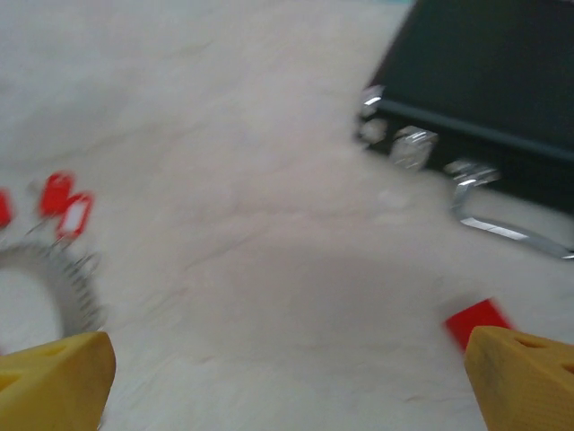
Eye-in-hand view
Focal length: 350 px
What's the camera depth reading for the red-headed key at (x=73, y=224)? approx. 12.1 inches
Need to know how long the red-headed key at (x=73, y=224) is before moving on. approx. 1.8 inches
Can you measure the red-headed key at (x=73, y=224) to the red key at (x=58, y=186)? approx. 1.9 inches
